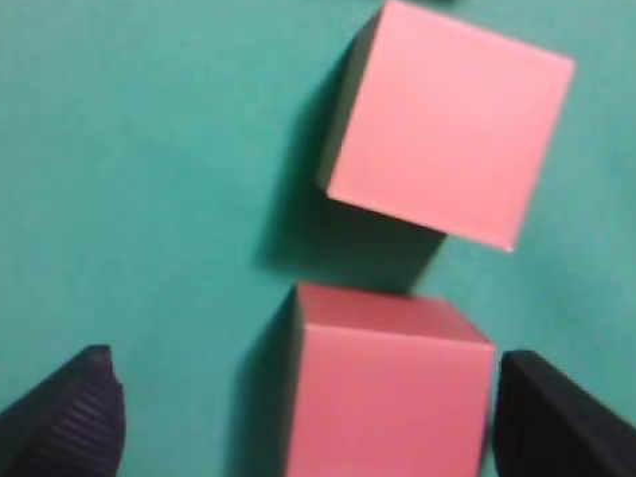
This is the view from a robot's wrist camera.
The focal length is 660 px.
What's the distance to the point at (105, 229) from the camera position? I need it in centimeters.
12.7 cm.
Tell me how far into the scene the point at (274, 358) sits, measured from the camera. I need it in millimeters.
134 mm.
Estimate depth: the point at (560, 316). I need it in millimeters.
136 mm.
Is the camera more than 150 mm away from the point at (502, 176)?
No.
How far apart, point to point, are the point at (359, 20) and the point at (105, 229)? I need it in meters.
0.063 m.
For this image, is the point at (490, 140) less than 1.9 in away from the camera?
No.
